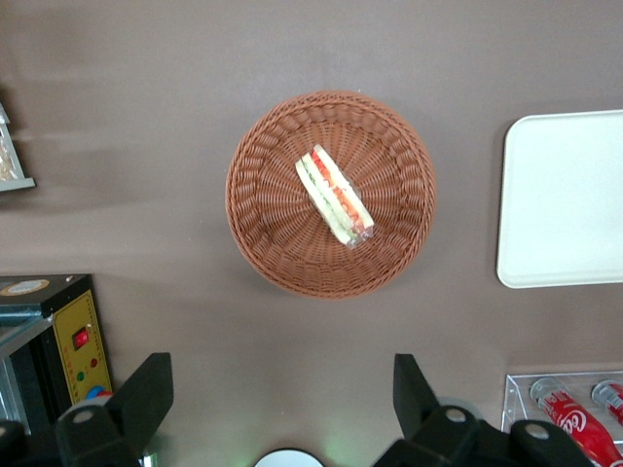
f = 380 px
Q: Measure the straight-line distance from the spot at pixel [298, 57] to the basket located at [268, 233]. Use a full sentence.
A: Measured in 3D, the distance from the spot at pixel [298, 57] to the basket located at [268, 233] is 257 mm.
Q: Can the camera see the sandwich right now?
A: Yes.
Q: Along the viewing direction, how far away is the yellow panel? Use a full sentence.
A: The yellow panel lies at roughly 566 mm from the camera.
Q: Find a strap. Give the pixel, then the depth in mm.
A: I'd need a view that shows the strap, and this one doesn't.
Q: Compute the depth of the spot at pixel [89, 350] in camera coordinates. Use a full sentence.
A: The spot at pixel [89, 350] appears at a camera distance of 594 mm.
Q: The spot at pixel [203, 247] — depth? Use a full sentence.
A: The spot at pixel [203, 247] sits 603 mm from the camera.
